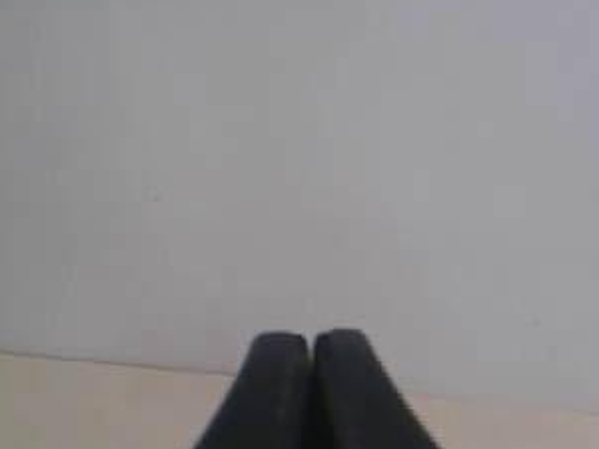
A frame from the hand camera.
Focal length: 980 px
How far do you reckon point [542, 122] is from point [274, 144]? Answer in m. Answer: Just about 0.199 metres.
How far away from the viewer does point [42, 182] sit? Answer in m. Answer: Somewhere near 0.798 metres.
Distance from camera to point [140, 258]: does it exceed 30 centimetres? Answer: Yes
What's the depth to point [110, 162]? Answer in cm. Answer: Roughly 77.9 centimetres from the viewpoint.
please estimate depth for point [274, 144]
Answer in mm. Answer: Roughly 748 millimetres from the viewpoint.
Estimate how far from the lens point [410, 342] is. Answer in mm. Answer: Roughly 809 millimetres from the viewpoint.
